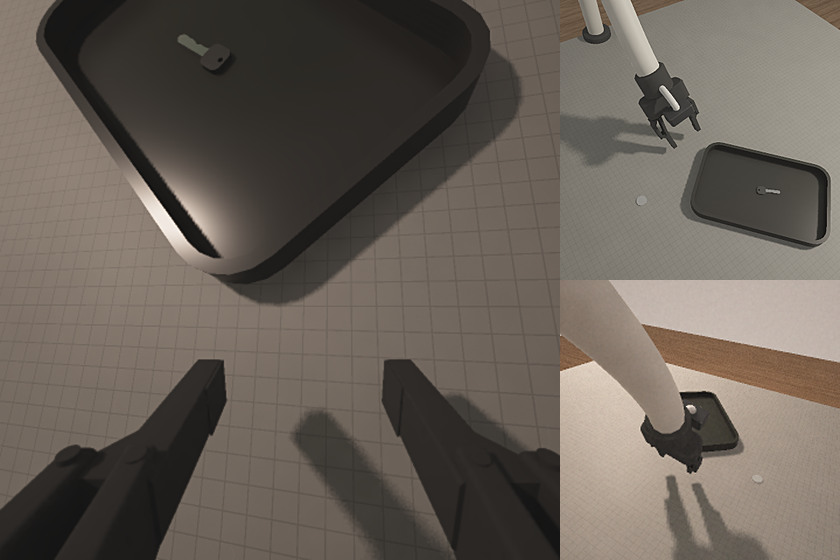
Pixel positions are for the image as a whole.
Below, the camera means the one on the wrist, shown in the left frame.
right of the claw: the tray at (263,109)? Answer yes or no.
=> No.
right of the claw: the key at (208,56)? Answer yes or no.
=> No.
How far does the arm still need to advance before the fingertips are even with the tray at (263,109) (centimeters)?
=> 9.8 cm.
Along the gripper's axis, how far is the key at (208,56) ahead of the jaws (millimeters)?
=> 124 mm.
